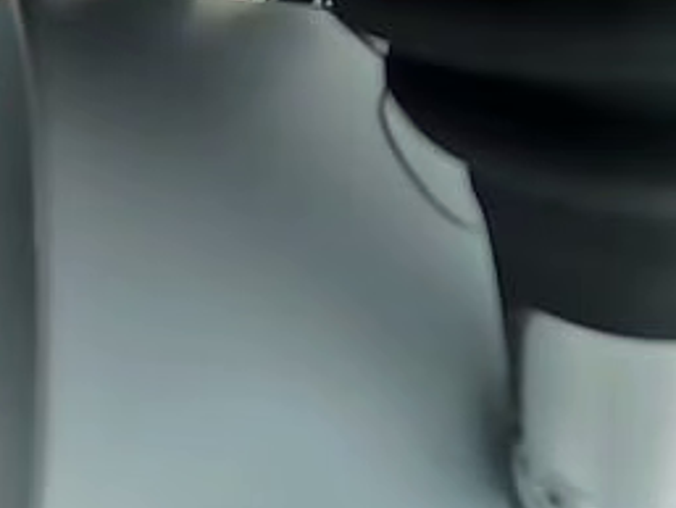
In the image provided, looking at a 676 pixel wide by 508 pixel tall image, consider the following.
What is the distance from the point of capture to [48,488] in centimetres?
8.2

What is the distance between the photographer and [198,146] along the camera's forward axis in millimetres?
92

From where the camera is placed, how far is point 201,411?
0.09 m

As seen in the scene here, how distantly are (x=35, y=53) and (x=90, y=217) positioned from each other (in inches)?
0.86

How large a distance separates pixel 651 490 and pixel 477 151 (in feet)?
0.14

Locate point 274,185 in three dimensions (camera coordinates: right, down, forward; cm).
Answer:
(-0.8, -0.8, 9.5)

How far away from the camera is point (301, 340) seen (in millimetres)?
93

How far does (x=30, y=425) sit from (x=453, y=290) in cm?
7.9

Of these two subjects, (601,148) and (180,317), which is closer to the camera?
(601,148)

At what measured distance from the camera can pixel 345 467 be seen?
0.10 m

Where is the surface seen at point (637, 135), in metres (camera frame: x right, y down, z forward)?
(0.020, -0.008, 0.062)

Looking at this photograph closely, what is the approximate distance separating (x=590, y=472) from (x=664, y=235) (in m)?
0.03

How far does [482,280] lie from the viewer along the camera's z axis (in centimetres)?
10.5

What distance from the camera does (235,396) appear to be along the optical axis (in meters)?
0.09

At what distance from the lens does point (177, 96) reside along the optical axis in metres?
0.09

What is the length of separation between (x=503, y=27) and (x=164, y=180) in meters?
0.04

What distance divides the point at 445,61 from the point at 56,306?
45 mm

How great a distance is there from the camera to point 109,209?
0.09 metres

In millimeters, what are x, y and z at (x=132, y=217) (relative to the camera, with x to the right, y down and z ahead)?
(-22, -4, 86)

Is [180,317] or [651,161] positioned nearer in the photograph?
[651,161]
